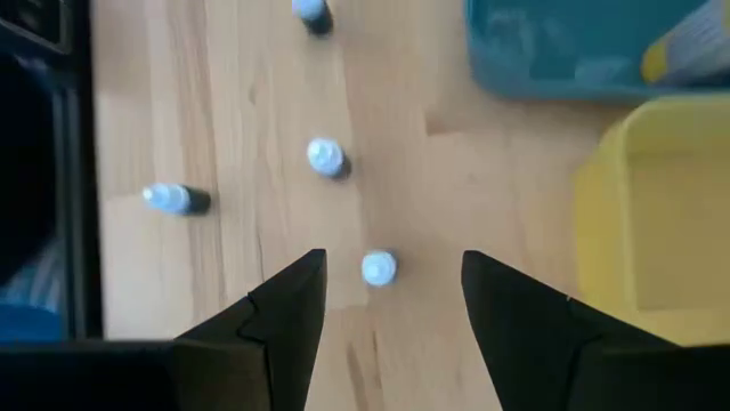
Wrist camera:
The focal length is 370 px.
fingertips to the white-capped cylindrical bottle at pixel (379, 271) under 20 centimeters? yes
